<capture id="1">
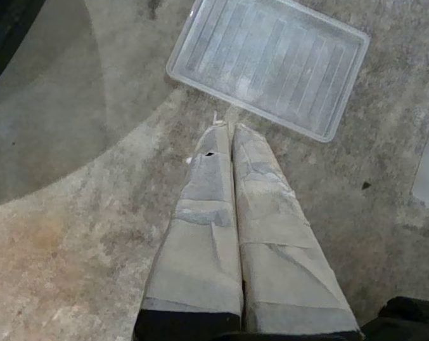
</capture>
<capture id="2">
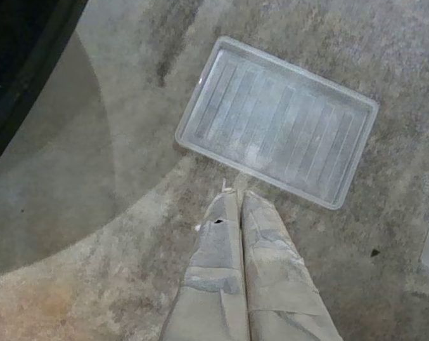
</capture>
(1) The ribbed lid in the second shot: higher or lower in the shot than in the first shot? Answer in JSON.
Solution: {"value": "lower"}
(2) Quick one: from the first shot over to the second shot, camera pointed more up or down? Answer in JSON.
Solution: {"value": "up"}
